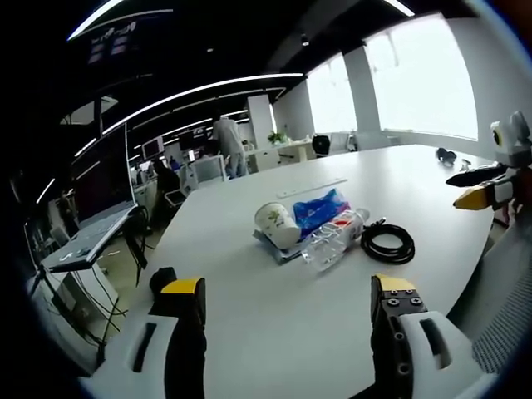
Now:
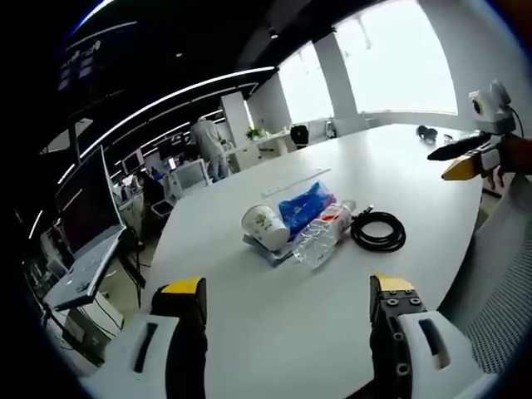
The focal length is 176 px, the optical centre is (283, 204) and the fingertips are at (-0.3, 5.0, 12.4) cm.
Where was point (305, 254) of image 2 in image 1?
[313, 256]
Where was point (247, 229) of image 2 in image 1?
[259, 225]
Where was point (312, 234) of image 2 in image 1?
[323, 236]
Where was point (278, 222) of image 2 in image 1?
[291, 221]
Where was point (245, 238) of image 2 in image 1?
[255, 234]
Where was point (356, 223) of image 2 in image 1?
[367, 232]
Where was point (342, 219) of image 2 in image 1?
[354, 226]
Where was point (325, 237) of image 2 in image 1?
[336, 242]
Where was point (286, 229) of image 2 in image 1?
[298, 228]
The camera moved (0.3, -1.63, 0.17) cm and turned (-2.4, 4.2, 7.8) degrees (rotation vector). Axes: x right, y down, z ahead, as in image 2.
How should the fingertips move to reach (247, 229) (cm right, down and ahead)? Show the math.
Match in image 1: (259, 225)
Lens distortion: small
Without the rotation = (259, 225) rotated by (2.4, -4.2, -7.8) degrees = (248, 222)
Parallax in y = 222 − 229 = -7 px, too small to triangulate
Depth ≈ 34.9 cm
Right of the camera ≈ -7.2 cm
Down from the camera ≈ 5.1 cm
Offset = (right, down, depth) − fingertips = (-7.2, 5.1, 34.9) − (-0.3, 5.0, 12.4) = (-6.9, 0.1, 22.5) cm
Between the fingers? no
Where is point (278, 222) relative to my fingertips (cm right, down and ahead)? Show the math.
Match in image 1: (291, 221)
Lens distortion: small
Without the rotation = (291, 221) rotated by (2.4, -4.2, -7.8) degrees = (280, 213)
Parallax in y = 213 − 222 = -9 px, too small to triangulate
Depth ≈ 33.0 cm
Right of the camera ≈ -0.8 cm
Down from the camera ≈ 3.3 cm
Offset = (right, down, depth) − fingertips = (-0.8, 3.3, 33.0) − (-0.3, 5.0, 12.4) = (-0.5, -1.7, 20.6) cm
Between the fingers? no
